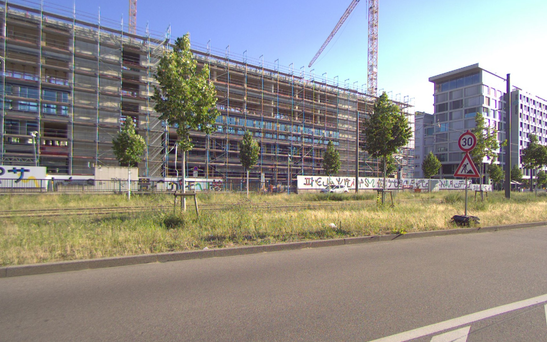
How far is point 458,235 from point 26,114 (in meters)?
42.3

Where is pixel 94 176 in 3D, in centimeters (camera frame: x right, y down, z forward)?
(-1995, 65, 3349)

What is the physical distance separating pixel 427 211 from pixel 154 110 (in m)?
10.1

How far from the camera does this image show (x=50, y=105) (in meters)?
37.4

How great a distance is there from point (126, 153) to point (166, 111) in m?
14.5

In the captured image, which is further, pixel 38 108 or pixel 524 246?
pixel 38 108

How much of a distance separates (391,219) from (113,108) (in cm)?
3870

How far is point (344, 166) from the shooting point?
6296 centimetres

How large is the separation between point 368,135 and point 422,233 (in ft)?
25.6

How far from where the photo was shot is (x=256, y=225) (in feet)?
26.8

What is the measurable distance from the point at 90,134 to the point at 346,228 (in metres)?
40.3

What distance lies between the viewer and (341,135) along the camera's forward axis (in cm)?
6266

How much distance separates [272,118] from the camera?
53.3 meters

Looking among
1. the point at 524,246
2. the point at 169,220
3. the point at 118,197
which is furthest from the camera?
the point at 118,197

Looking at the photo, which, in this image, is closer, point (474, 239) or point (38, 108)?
point (474, 239)

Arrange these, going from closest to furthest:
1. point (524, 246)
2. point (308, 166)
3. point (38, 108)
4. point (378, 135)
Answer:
point (524, 246), point (378, 135), point (38, 108), point (308, 166)

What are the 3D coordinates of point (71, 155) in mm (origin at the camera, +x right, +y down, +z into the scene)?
(-24782, -1784, 36837)

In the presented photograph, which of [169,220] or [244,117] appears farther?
[244,117]

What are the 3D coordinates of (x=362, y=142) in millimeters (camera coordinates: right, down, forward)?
(4479, -1382, 14993)

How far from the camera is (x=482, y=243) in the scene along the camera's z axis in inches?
270

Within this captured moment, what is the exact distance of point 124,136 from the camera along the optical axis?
2171cm

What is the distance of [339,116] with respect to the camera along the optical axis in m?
60.7

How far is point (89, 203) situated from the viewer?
1729 centimetres
